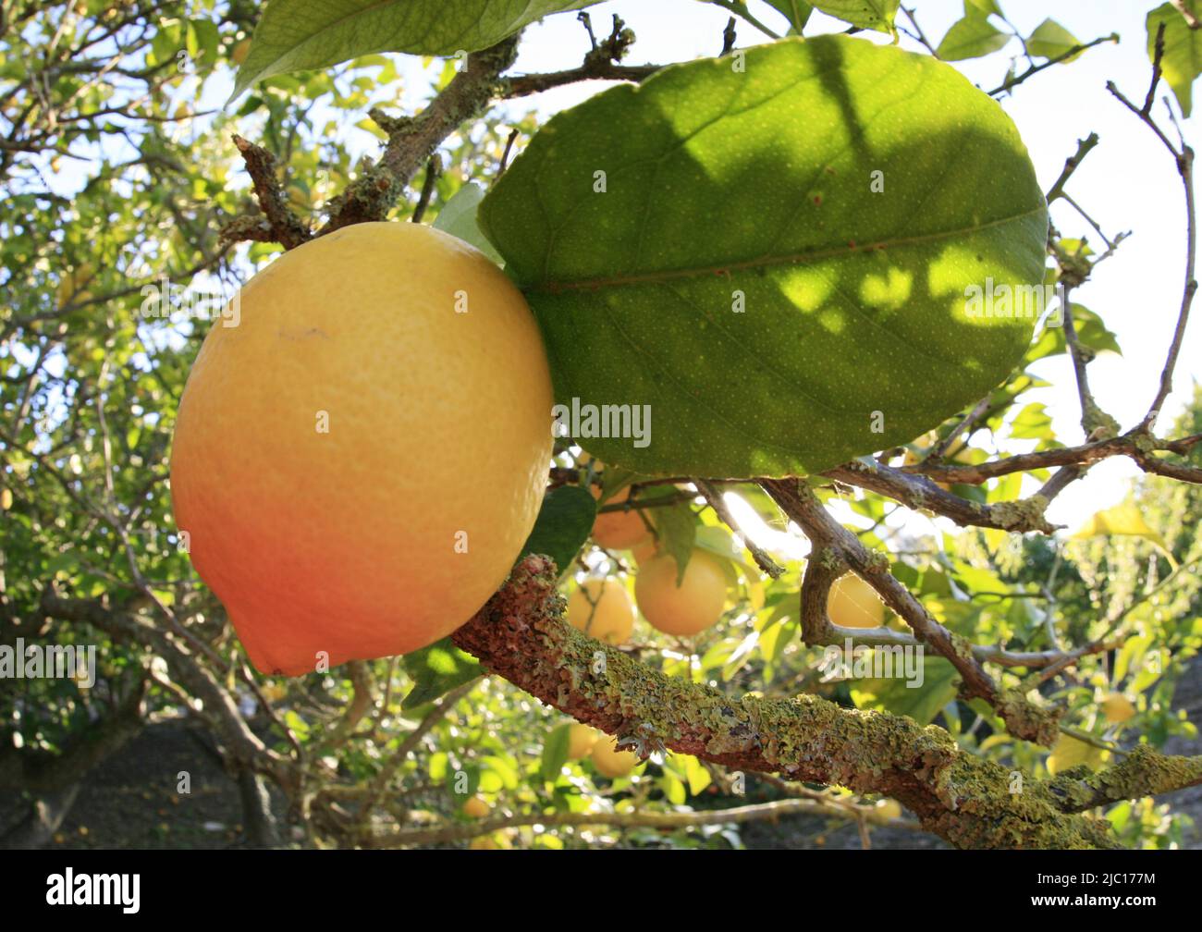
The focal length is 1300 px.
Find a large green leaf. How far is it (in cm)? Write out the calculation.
Pixel: (776, 248)
Edge pixels: (521, 282), (1045, 224)
Apparent span = √((1045 - 521)² + (282 - 224)²) = 527 px
True span ≈ 10.5 cm
Distance = focal length × true span / apparent span = 1300 × 10.5 / 527 = 25.9 cm
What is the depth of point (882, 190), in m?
0.25
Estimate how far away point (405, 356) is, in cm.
25.1
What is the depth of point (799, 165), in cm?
25.0
